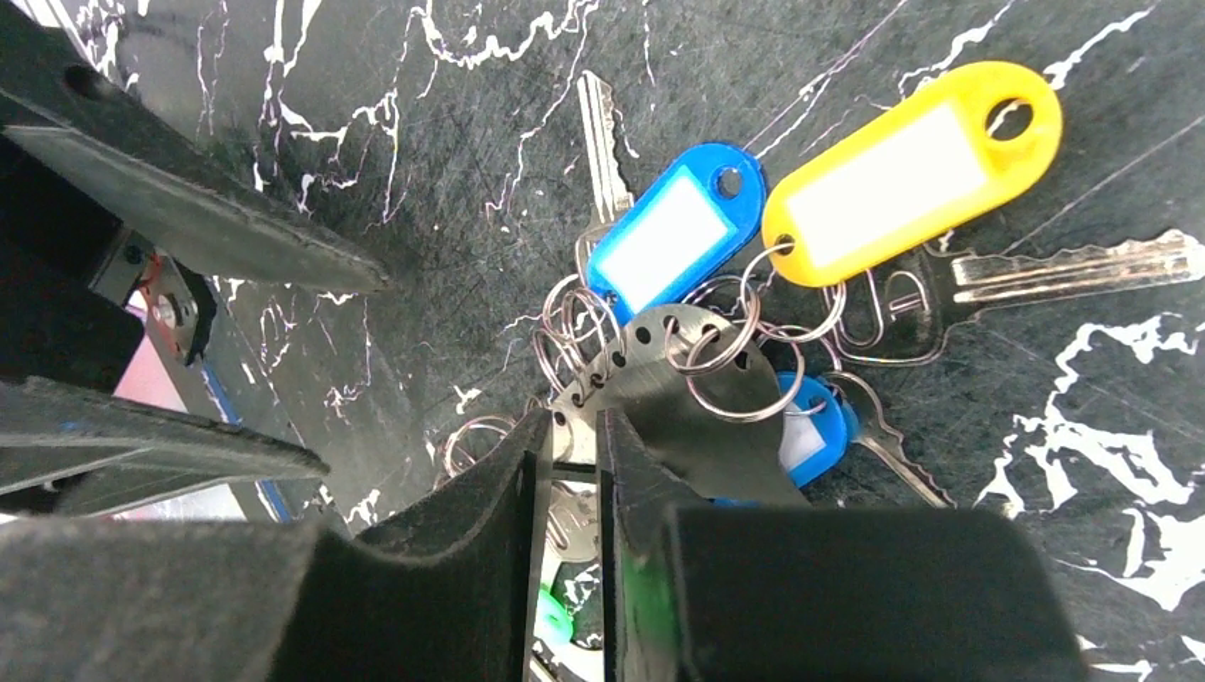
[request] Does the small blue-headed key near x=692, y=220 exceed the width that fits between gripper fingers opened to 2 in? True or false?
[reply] False
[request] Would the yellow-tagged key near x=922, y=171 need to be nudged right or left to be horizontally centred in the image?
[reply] Left
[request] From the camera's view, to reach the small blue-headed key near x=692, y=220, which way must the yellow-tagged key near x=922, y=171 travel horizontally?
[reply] Left
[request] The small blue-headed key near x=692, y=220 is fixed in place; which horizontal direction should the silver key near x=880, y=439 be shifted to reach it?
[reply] Left
